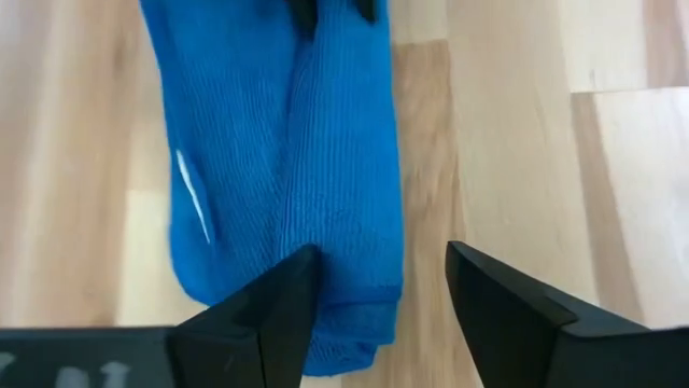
* **gripper line to the blue towel seen at <278, 97>, vertical (wrist cam):** 46 mm up
* **the blue towel seen at <278, 97> left or right of hand:** Left
* **axial distance tip to the blue towel seen at <278, 97>:** 38 mm
